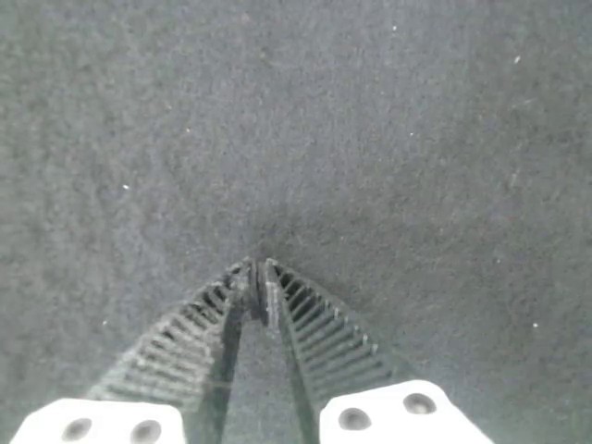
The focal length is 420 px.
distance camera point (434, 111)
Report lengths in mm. Approx. 123 mm
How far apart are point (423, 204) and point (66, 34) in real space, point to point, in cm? Approx. 11.3 cm
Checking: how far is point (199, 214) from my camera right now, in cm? Approx. 12.7 cm
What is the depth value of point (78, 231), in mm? Approx. 127 mm
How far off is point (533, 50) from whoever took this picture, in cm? Approx. 12.0 cm
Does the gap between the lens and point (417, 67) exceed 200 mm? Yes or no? No
